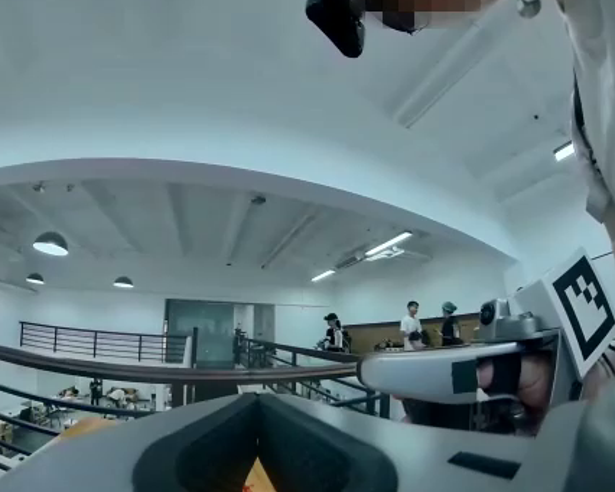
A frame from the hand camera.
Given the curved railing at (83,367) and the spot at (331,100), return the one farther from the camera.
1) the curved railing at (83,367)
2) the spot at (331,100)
2
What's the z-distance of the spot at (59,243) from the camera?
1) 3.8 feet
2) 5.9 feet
2
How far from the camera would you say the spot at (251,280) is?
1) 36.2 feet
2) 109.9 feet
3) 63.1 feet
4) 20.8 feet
4
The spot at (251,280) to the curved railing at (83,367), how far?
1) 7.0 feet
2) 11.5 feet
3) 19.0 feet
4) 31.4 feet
3
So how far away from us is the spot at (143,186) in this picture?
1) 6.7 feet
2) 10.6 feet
2
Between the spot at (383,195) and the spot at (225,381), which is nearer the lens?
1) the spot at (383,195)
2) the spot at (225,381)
2
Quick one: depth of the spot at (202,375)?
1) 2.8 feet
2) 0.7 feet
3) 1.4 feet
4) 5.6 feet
1
